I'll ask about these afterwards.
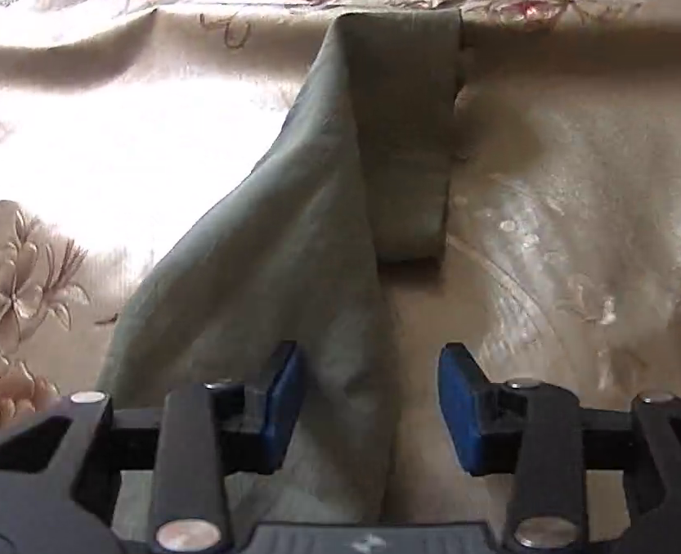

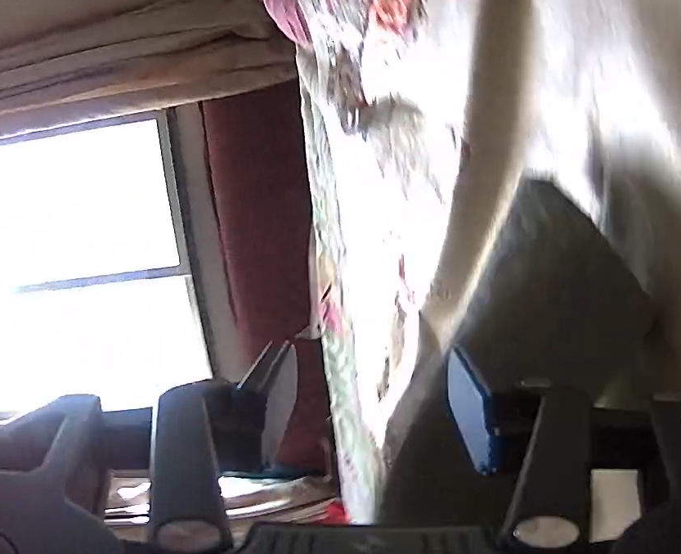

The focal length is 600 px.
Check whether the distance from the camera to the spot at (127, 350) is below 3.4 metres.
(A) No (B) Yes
B
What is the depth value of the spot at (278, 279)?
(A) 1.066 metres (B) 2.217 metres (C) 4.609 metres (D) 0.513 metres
B
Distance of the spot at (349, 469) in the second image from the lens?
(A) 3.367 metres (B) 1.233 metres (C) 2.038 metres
B
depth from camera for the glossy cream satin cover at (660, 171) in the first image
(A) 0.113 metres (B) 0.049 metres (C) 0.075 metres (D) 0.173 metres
D
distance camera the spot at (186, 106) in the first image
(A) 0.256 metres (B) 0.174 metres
A
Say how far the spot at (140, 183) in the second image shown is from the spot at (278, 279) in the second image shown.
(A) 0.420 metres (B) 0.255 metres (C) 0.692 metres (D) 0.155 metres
C
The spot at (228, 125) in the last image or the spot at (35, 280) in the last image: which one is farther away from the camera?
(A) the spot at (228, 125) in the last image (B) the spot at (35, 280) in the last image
B
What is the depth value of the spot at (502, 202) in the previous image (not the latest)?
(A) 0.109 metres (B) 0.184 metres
B
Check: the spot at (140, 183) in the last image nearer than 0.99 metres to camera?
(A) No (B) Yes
A
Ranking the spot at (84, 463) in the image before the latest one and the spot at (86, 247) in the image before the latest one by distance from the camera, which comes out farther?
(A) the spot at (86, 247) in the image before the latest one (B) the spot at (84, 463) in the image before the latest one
A
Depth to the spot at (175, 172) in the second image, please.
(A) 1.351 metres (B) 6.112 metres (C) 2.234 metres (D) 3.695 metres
C
